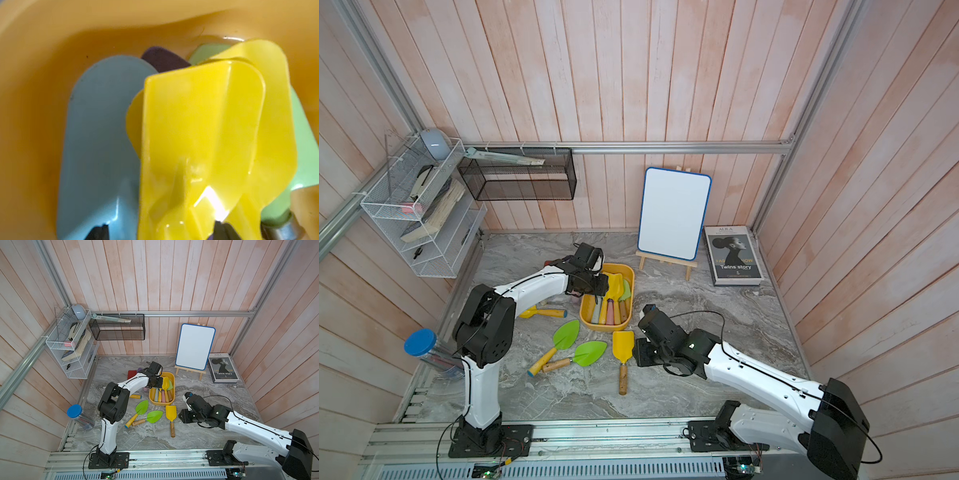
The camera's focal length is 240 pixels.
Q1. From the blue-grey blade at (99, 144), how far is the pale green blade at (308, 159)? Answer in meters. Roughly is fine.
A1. About 0.11 m, straight-line.

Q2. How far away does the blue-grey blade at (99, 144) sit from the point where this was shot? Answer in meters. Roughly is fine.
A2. Maybe 0.10 m.

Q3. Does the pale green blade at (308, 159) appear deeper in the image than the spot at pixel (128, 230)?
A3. Yep

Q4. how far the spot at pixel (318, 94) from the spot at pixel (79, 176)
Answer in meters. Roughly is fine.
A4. 0.13 m or so.

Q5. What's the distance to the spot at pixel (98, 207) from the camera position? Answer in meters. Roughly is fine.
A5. I'd estimate 0.10 m.

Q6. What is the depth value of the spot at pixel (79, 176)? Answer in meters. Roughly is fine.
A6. Maybe 0.10 m.

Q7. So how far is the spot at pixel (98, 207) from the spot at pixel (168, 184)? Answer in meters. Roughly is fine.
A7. Around 0.03 m, point to point.

